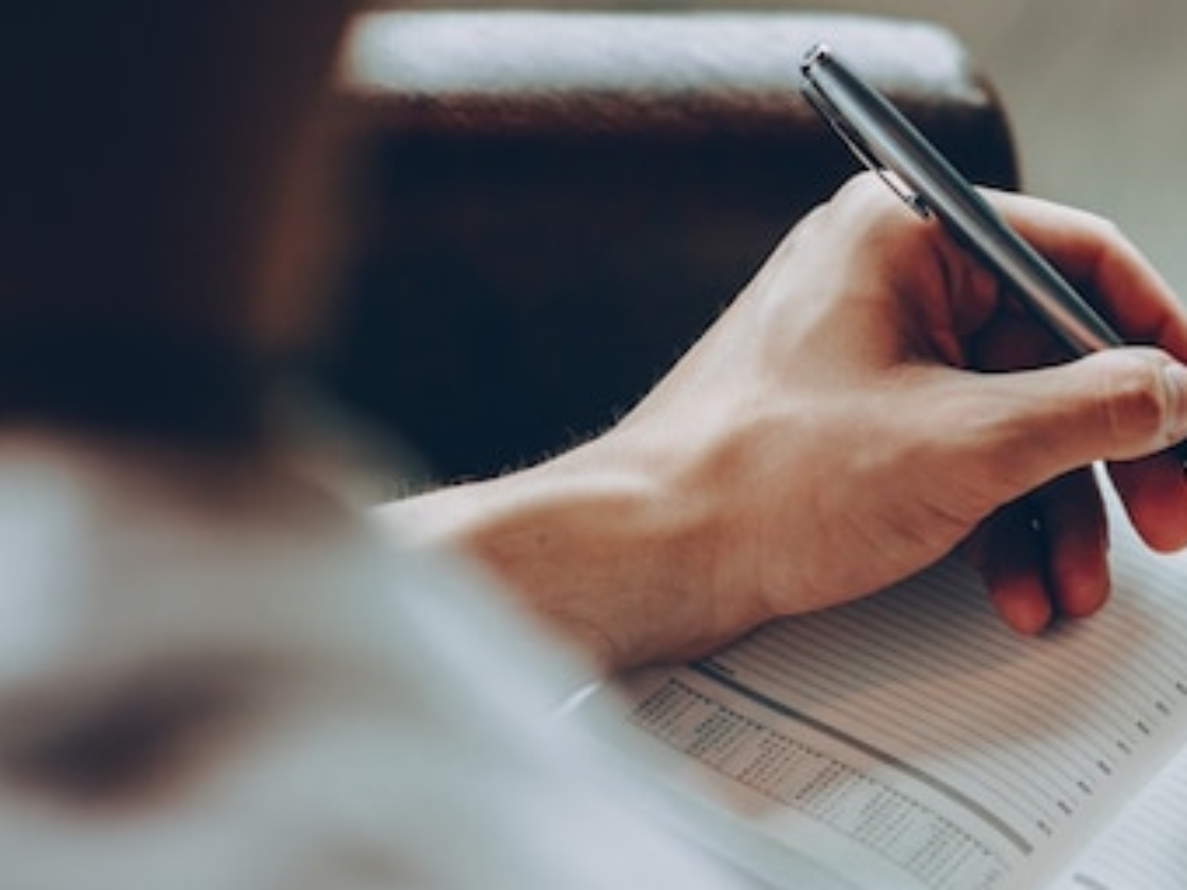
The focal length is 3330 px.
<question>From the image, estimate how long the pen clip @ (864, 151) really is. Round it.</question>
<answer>4 cm.</answer>
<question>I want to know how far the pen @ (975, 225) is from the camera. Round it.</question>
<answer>67 cm.</answer>
